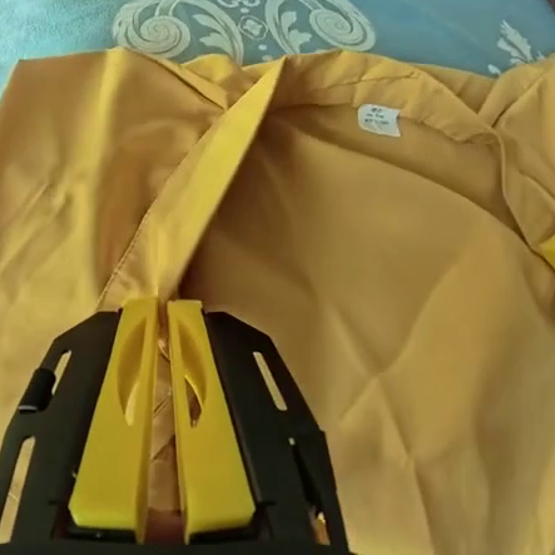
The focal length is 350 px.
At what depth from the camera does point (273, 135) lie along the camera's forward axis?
242 mm

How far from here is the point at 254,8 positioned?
27.5 cm

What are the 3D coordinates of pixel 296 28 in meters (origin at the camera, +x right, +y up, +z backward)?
(0.032, 0.218, -0.277)

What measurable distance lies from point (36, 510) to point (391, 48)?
0.39 meters

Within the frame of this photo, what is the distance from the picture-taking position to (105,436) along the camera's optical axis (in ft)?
0.21

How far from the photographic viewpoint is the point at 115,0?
9.96 inches

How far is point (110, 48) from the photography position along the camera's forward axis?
24.1 centimetres

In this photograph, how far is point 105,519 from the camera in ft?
0.16

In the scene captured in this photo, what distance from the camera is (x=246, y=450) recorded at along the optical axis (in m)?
0.07

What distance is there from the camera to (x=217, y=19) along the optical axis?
0.27 m

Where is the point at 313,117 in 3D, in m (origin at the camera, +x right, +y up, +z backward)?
(0.033, 0.119, -0.256)

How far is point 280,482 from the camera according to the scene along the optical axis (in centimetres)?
6.6

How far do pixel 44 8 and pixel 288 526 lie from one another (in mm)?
426

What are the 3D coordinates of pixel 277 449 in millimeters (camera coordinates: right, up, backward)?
(2, -37, -73)
